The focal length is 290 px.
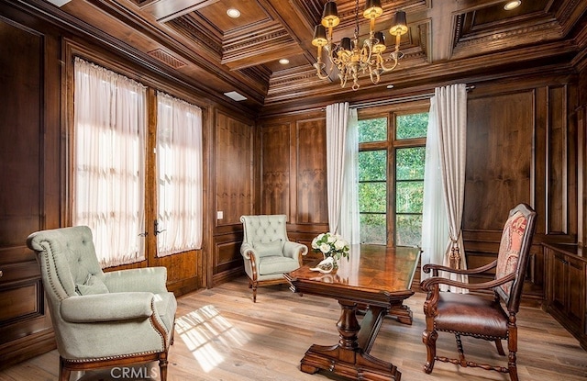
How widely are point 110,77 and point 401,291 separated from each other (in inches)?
135

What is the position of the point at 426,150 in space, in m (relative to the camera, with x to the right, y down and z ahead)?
(1.91, -0.58, 4.13)

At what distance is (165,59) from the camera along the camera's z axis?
134 inches

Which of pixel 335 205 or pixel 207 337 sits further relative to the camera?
pixel 335 205

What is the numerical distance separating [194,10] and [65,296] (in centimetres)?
263

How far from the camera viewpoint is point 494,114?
3.86m

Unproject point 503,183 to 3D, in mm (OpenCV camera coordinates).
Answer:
(2758, -97, 3809)

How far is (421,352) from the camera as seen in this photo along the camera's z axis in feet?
8.21

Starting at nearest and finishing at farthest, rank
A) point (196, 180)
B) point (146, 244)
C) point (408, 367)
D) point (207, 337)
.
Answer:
1. point (408, 367)
2. point (207, 337)
3. point (146, 244)
4. point (196, 180)

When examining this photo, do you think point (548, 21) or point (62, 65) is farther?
point (548, 21)

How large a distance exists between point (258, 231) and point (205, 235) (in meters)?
0.78

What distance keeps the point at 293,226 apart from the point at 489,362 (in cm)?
330

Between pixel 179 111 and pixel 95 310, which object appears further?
pixel 179 111

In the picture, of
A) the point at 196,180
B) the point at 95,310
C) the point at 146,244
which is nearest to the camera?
the point at 95,310

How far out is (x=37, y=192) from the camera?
2.47 metres

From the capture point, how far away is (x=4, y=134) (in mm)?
2289

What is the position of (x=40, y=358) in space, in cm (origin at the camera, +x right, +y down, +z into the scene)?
(-209, 139, 239)

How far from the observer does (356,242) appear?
4.54m

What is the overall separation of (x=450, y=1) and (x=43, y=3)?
353cm

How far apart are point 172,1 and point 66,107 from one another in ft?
4.52

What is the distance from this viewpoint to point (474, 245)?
392 centimetres

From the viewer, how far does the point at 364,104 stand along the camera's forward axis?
4.62m

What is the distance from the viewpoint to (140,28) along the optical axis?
286cm
